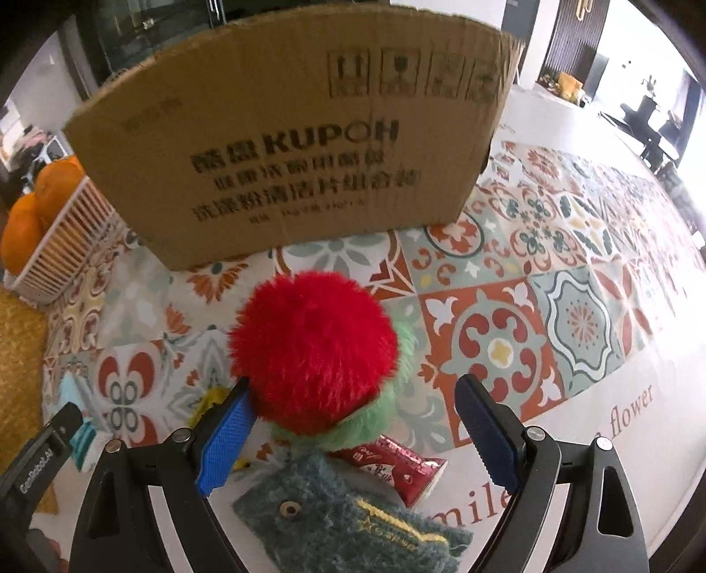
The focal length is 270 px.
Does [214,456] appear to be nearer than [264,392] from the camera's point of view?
Yes

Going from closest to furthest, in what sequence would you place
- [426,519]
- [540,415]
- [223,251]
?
[426,519], [540,415], [223,251]

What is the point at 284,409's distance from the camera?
94 mm

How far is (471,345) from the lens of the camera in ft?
0.529

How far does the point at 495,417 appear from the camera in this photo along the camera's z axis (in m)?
0.077

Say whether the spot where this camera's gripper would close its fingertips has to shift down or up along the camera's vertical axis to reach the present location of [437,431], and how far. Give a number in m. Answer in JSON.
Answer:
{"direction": "down", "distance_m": 0.038}

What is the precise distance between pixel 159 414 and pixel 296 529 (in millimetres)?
121

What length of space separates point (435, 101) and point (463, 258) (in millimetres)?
116

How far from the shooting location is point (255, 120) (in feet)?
0.306

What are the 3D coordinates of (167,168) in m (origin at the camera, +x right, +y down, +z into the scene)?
(-0.095, -0.068, 0.099)

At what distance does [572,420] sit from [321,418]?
0.177m

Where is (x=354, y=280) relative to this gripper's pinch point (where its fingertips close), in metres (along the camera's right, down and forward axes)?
(-0.003, -0.052, 0.051)

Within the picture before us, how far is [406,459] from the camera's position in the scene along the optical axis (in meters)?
0.119

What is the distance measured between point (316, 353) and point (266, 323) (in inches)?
0.89

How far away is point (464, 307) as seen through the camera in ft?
0.563

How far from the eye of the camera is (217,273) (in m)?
0.183

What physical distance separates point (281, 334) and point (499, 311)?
0.482 ft

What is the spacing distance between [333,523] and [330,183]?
0.174 m

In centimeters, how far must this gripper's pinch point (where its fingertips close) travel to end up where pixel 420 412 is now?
4.7

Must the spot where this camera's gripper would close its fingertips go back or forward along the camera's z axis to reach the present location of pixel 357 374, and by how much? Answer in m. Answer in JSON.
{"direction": "back", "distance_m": 0.031}

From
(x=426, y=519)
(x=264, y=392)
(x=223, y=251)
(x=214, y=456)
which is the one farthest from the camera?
(x=223, y=251)

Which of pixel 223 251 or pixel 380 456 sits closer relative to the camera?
pixel 380 456

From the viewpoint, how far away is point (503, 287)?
0.584ft

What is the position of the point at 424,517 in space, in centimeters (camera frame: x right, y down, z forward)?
(3.9, 12.4, 11.8)

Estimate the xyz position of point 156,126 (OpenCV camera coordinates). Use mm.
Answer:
(-89, -79, 76)

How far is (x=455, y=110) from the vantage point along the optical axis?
0.102m

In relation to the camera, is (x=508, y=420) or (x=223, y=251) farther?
(x=223, y=251)
